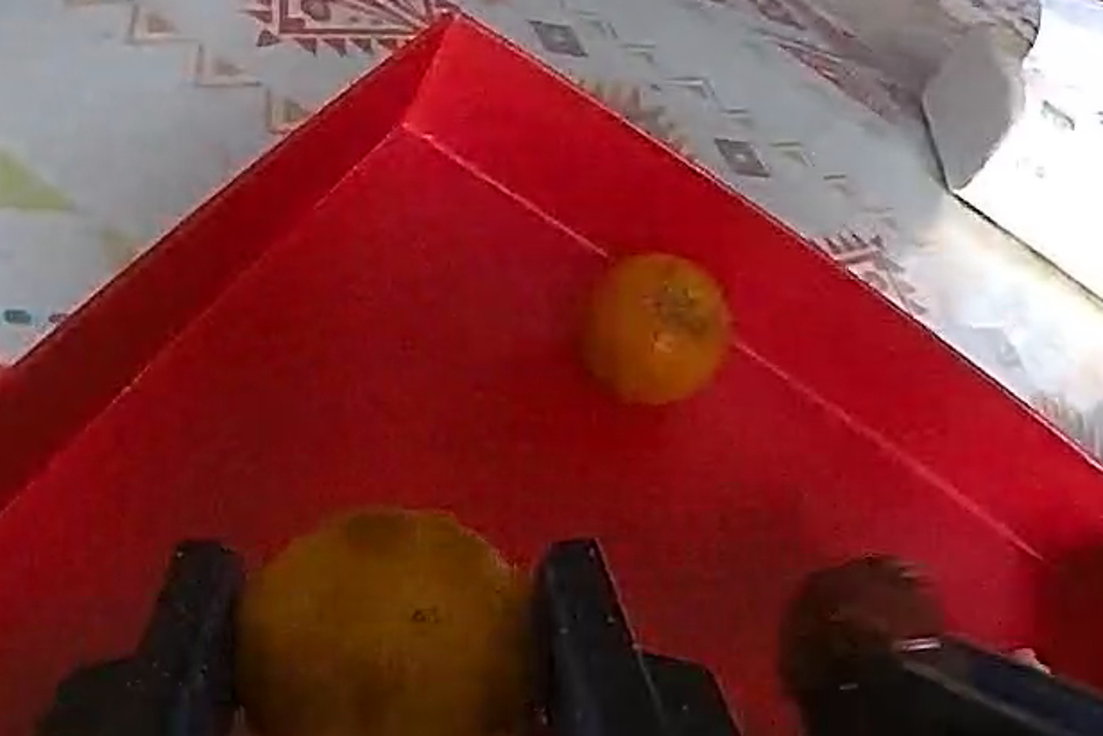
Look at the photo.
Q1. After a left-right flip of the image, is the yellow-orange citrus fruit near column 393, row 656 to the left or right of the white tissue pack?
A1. Right

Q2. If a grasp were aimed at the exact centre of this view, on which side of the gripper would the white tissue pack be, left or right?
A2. Right

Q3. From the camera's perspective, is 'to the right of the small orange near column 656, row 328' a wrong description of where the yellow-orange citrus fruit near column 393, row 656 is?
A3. Yes

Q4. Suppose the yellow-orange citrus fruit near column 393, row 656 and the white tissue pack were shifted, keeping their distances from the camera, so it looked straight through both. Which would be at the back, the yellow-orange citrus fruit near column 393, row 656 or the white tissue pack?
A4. The white tissue pack

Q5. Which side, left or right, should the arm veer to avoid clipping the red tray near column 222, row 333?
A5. Right

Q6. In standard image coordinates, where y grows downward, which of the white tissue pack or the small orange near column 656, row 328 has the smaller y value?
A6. The white tissue pack

